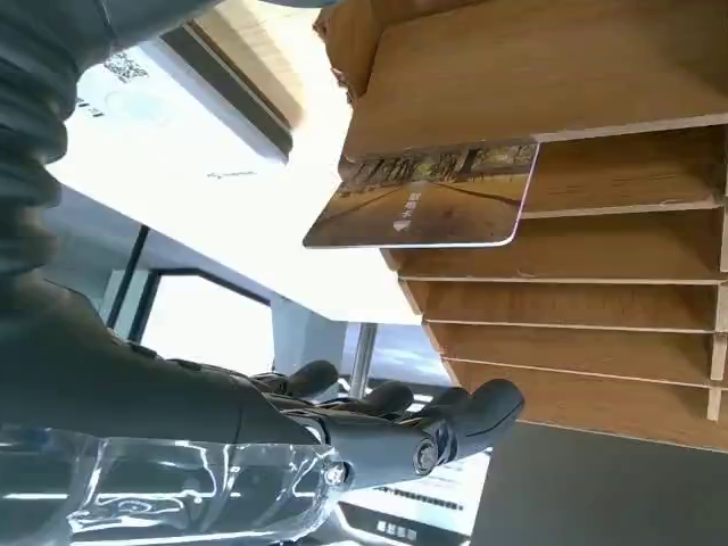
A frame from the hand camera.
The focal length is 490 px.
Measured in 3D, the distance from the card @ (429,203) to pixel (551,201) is 0.04 m.
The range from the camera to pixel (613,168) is 0.13 m.
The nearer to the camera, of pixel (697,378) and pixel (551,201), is pixel (551,201).
